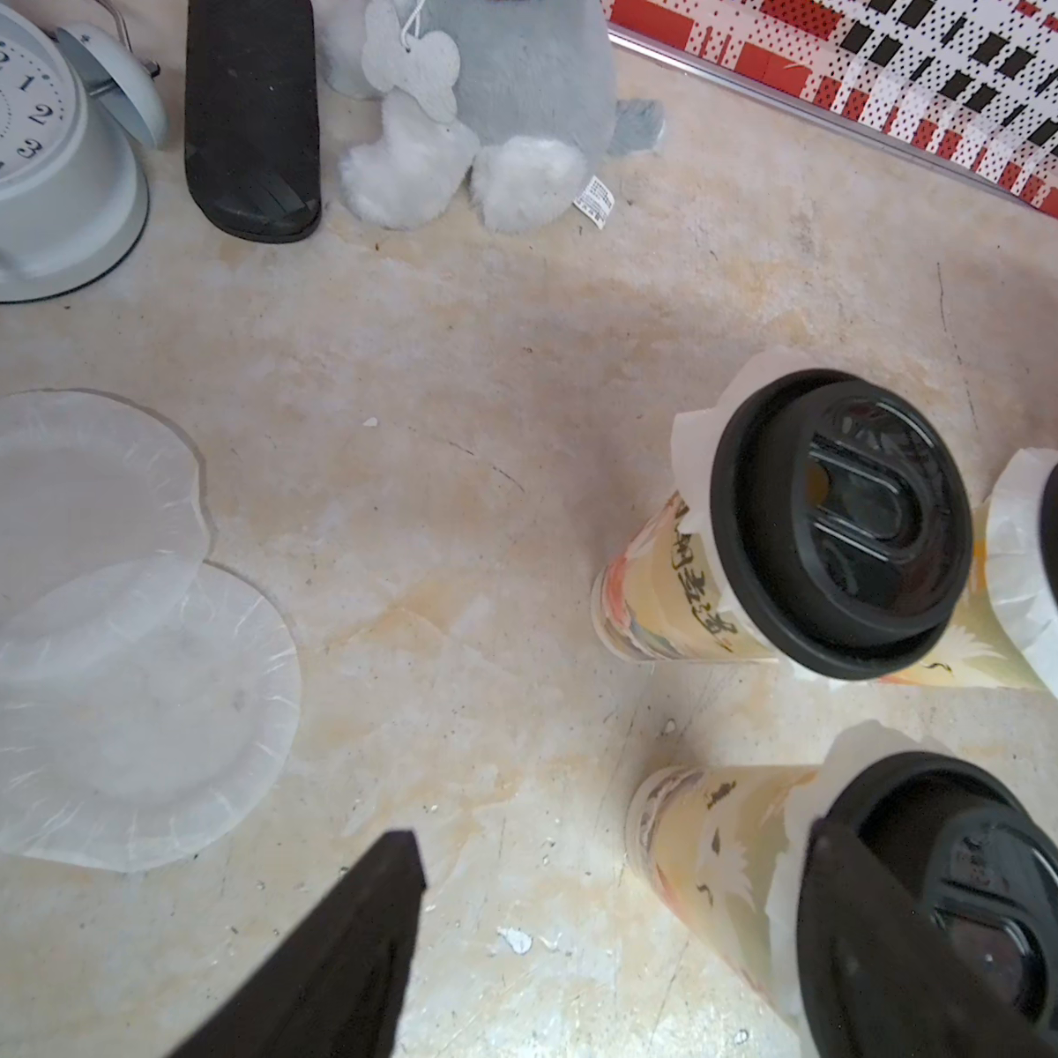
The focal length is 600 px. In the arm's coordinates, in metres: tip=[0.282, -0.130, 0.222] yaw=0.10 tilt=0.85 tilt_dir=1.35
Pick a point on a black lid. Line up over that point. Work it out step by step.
Black lid: at (840, 494)
Going straight down, the gripper lands at: (461, 779)
Offset right in the picture: about 0.079 m
Offset up in the picture: about 0.079 m
Picture right, in the arm's axes = (cos(yaw), sin(yaw)) = (cos(0.10), sin(0.10)) = (0.995, 0.100)
Picture up, in the arm's axes = (-sin(yaw), cos(yaw)) = (-0.100, 0.995)
Move = offset right * picture right + offset up * picture up = 0.079 * (0.995, 0.100) + 0.079 * (-0.100, 0.995) = (0.071, 0.087) m
New position = tip + move = (0.282, -0.130) + (0.071, 0.087) = (0.353, -0.043) m
Distance to move = sqrt(0.071^2 + 0.087^2) = 0.112 m
Lined up already (within 0.02 m)? 0.112 >= 0.02, so no
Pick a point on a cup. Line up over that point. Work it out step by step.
Cup: at (717, 824)
Going straight down, the gripper lands at: (461, 779)
Offset right in the picture: about 0.079 m
Offset up in the picture: about -0.010 m
Picture right, in the arm's axes = (cos(yaw), sin(yaw)) = (cos(0.10), sin(0.10)) = (0.995, 0.100)
Picture up, in the arm's axes = (-sin(yaw), cos(yaw)) = (-0.100, 0.995)
Move = offset right * picture right + offset up * picture up = 0.079 * (0.995, 0.100) + (-0.010) * (-0.100, 0.995) = (0.080, -0.002) m
New position = tip + move = (0.282, -0.130) + (0.080, -0.002) = (0.362, -0.132) m
Distance to move = sqrt(0.080^2 + (-0.002)^2) = 0.080 m
Lined up already (within 0.02 m)? 0.080 >= 0.02, so no
